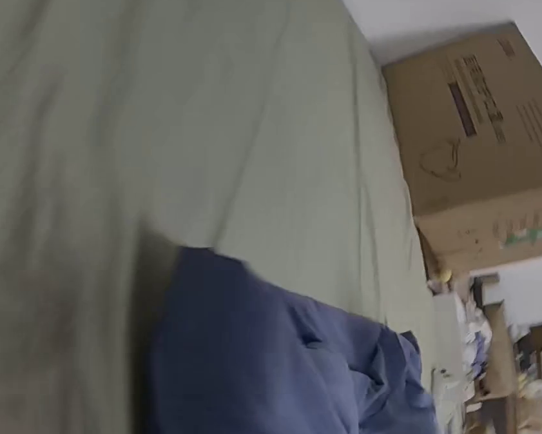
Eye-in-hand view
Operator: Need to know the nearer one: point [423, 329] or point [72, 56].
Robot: Point [72, 56]
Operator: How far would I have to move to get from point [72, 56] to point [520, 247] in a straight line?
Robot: 123.3 cm
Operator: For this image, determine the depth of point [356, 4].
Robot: 96.4 cm
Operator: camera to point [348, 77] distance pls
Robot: 67.4 cm
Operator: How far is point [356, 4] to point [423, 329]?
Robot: 91.4 cm
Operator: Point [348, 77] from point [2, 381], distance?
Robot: 70.4 cm
